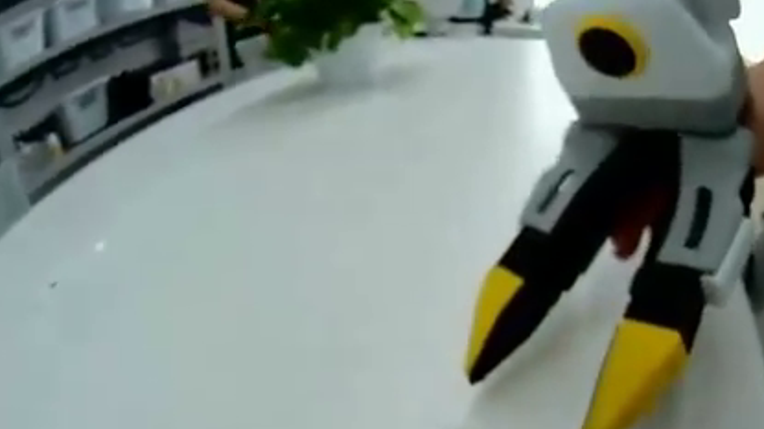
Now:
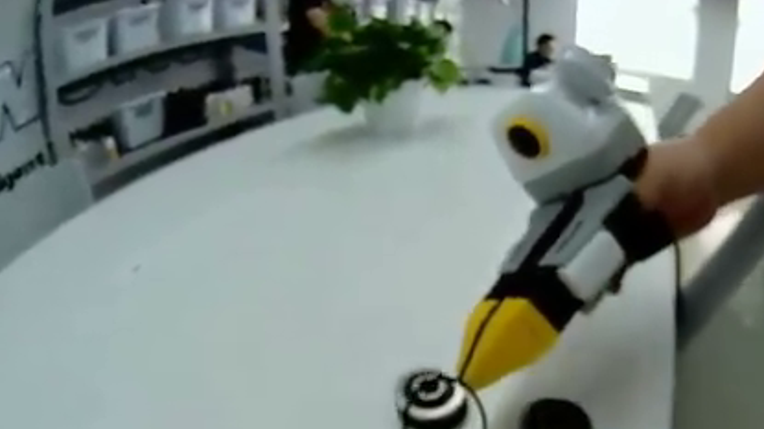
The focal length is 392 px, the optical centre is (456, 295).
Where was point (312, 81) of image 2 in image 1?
[258, 43]
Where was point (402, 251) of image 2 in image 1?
[375, 225]
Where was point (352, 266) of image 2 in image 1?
[307, 254]
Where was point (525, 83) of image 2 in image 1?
[487, 33]
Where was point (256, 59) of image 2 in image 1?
[202, 33]
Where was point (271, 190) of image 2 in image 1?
[207, 163]
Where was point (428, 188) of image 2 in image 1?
[399, 141]
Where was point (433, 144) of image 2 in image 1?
[399, 93]
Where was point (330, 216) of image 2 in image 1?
[276, 186]
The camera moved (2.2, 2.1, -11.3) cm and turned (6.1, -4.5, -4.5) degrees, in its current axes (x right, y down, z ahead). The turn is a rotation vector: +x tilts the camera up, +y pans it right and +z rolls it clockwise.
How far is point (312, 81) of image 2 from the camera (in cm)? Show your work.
Same point in image 1: (258, 43)
Lens distortion: too large to triangulate
Depth ≈ 118.8 cm
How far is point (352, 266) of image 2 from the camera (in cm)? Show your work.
Same point in image 1: (307, 254)
Lens distortion: too large to triangulate
Depth ≈ 37.6 cm
